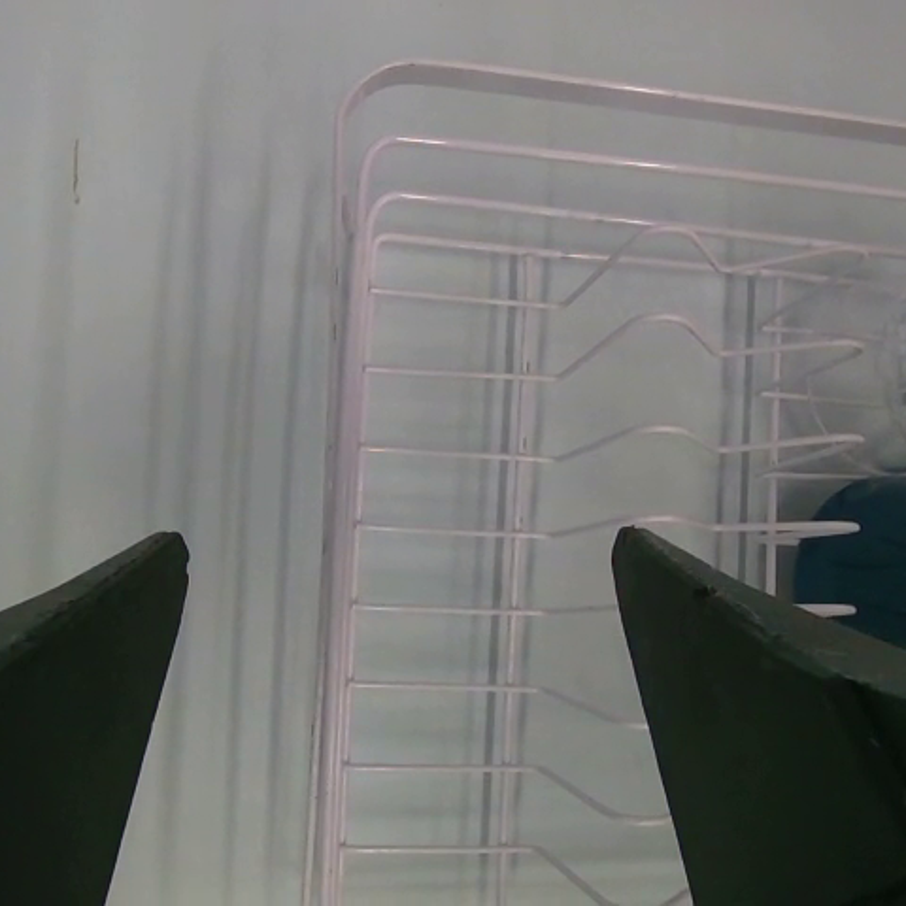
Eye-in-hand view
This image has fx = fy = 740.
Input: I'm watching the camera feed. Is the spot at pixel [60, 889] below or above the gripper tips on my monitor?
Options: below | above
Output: below
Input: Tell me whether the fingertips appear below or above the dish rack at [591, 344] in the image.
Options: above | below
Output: below
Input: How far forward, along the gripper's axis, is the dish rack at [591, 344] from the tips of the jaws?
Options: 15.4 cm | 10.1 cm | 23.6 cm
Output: 15.4 cm
